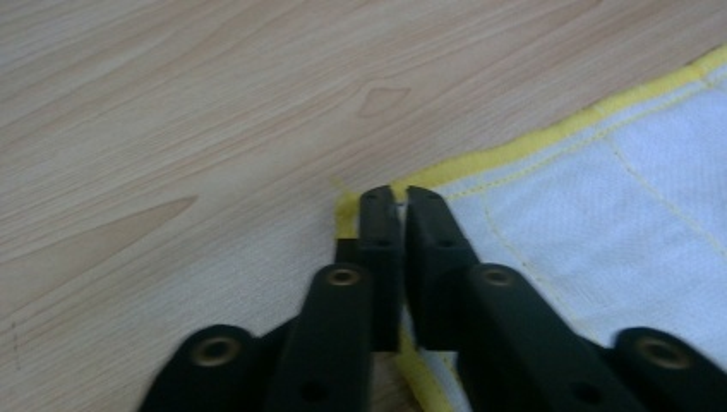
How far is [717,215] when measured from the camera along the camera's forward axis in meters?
0.110

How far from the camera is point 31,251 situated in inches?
4.81

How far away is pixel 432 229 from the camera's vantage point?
0.082 metres

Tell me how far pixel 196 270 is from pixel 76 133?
0.080 m

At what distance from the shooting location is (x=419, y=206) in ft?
0.300

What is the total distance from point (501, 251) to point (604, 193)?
3.9cm

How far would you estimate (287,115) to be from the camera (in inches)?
5.41

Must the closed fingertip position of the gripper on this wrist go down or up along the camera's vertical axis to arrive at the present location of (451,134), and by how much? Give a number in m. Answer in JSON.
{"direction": "up", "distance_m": 0.032}

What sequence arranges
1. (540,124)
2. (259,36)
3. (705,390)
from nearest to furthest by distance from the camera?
(705,390)
(540,124)
(259,36)

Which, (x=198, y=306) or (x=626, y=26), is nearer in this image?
(x=198, y=306)

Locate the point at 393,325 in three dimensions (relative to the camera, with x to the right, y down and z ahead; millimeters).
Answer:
(6, 25, 80)

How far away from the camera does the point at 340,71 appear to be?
14.4cm

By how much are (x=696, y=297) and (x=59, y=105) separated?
0.228 meters

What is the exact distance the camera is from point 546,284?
106 mm

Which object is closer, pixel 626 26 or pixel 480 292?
pixel 480 292

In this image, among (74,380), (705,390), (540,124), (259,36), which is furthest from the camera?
(259,36)

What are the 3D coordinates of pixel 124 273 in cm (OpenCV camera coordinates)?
(-7.6, 2.1, 11.7)

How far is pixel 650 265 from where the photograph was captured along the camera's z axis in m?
0.106

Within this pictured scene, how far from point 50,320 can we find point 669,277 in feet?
0.597

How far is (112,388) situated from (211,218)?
0.179 feet

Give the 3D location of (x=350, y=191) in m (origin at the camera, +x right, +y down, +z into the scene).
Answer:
(-0.004, -0.005, 0.123)

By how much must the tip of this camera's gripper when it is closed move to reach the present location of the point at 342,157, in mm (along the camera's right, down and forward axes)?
(-17, -24, 15)

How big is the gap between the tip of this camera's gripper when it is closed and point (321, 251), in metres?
0.023

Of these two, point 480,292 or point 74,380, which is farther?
point 74,380

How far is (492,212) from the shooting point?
11.6cm

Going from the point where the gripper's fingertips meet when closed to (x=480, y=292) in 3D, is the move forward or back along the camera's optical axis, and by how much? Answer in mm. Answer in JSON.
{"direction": "back", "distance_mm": 47}

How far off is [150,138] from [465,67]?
0.121 meters
